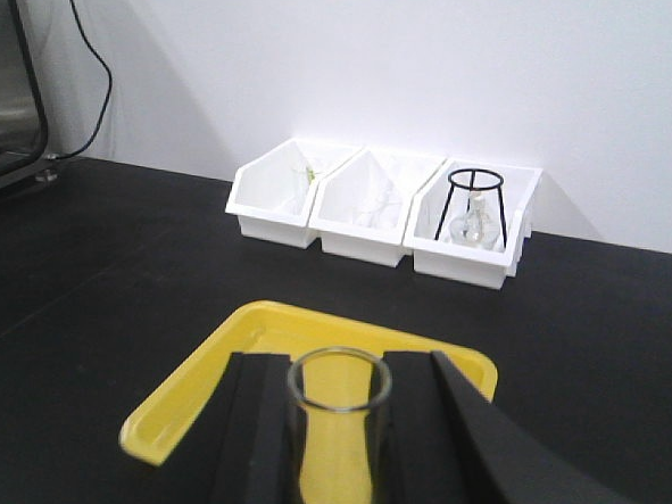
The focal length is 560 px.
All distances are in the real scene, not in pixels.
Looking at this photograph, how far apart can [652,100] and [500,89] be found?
0.213m

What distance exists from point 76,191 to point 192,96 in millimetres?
321

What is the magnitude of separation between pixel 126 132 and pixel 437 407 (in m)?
1.328

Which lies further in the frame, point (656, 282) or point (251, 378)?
point (656, 282)

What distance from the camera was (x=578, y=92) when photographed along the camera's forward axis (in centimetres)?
85.2

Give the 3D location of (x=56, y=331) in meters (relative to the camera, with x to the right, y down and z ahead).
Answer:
(-0.376, 0.107, 0.762)

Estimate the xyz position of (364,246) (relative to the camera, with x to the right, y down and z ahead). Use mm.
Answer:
(44, -9, 878)

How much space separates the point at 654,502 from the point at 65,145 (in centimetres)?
139.7

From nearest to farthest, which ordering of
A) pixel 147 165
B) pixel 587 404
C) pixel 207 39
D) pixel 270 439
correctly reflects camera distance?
pixel 270 439
pixel 587 404
pixel 207 39
pixel 147 165

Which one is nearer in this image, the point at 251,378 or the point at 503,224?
the point at 251,378

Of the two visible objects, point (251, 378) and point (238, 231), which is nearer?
point (251, 378)

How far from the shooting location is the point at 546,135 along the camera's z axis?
2.954 ft

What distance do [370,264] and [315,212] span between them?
0.394ft

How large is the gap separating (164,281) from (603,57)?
2.391ft

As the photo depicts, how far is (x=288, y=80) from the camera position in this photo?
3.456 ft

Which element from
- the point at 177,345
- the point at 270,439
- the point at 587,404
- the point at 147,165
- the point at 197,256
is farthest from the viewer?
the point at 147,165

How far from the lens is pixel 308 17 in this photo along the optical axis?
38.61 inches

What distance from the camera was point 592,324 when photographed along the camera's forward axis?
738 mm

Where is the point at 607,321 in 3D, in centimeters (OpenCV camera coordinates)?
(35.5, 9.1, 74.4)

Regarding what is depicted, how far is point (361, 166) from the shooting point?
1008mm

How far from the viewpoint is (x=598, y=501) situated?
7.0cm

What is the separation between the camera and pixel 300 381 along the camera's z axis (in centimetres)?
11.0

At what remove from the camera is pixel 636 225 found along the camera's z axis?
2.962 feet
